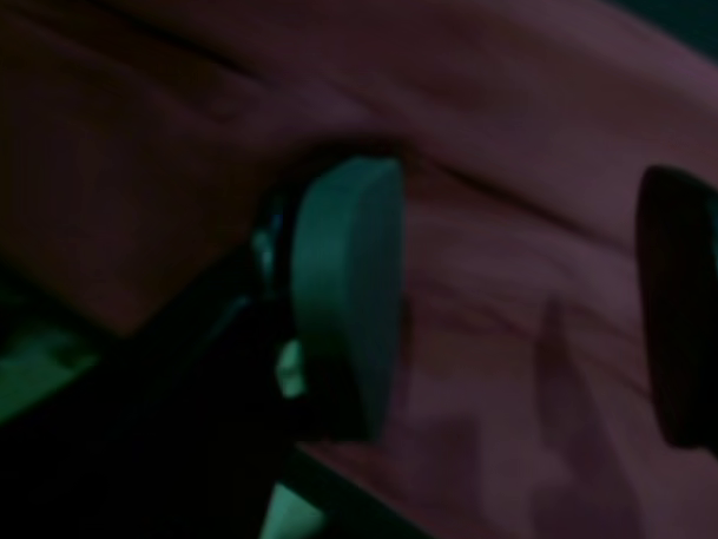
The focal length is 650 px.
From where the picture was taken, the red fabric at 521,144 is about 22 centimetres away.
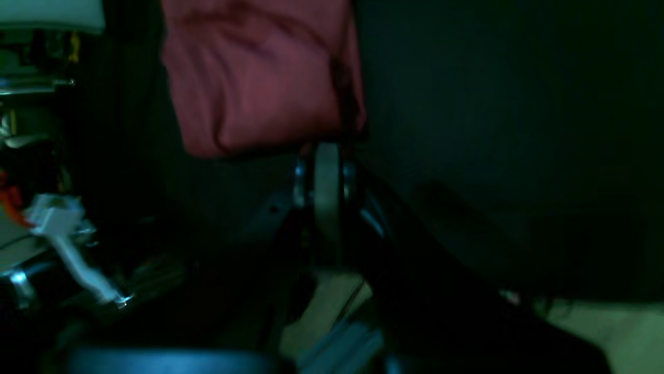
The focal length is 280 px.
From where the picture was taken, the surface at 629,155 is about 13 centimetres away.
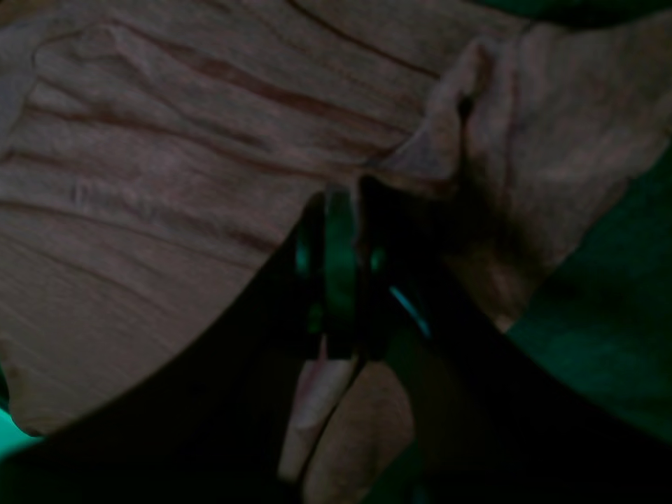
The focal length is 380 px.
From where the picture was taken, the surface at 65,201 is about 20 centimetres away.
